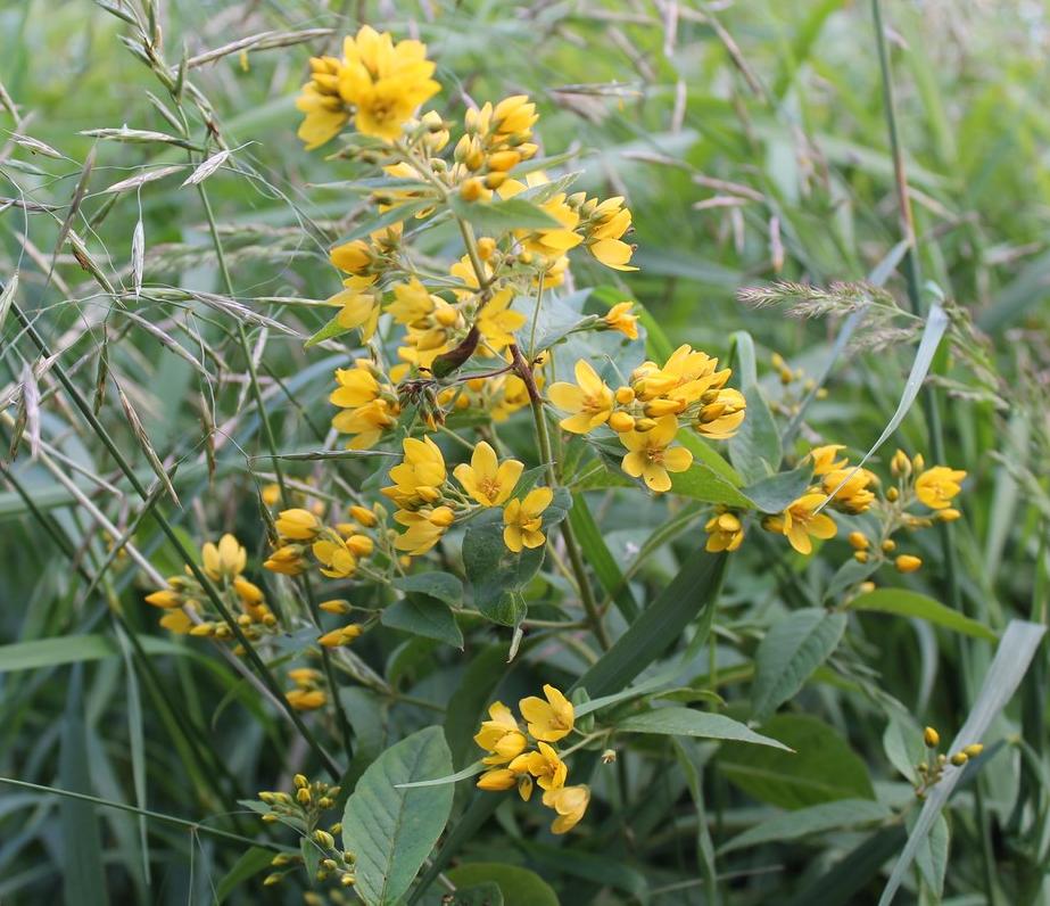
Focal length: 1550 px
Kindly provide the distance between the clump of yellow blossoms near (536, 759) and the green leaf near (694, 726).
43 mm
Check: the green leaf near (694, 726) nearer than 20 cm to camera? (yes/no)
no
